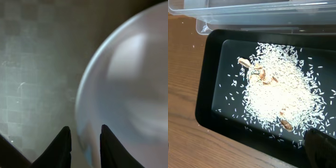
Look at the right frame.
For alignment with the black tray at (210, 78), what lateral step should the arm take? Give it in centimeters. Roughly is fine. left 5 cm
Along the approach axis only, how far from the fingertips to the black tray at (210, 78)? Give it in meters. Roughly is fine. 0.22 m
